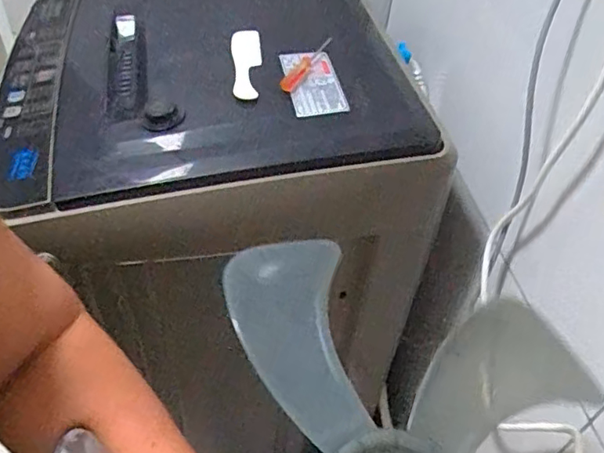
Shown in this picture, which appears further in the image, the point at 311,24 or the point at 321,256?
the point at 311,24

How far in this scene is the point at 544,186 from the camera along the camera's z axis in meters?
0.59

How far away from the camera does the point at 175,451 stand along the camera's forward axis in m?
0.34

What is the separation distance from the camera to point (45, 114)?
666 millimetres

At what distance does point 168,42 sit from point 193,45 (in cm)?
4.4

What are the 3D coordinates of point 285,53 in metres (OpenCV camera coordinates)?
(-0.021, -0.218, 0.708)

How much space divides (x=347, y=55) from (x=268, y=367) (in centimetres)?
49.0

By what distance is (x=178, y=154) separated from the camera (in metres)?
0.61

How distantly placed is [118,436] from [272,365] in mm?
100

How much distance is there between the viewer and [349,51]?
0.73 meters

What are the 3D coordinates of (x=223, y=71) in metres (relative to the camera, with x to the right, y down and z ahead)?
(-0.097, -0.192, 0.696)

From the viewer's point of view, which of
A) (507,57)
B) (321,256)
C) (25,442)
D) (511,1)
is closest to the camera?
(25,442)

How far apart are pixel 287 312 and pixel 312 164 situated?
23.7 cm

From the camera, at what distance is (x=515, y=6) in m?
1.18

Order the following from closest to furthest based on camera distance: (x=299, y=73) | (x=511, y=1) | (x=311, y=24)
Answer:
(x=299, y=73), (x=311, y=24), (x=511, y=1)

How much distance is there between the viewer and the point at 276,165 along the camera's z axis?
0.59 metres

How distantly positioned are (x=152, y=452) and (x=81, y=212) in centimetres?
32.1

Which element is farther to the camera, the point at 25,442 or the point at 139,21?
the point at 139,21

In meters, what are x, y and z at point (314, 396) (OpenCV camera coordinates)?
(0.008, 0.108, 0.357)

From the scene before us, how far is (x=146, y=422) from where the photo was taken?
13.27 inches

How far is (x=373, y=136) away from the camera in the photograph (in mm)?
617

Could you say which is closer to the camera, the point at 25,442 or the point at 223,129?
the point at 25,442

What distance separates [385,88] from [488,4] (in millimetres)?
721
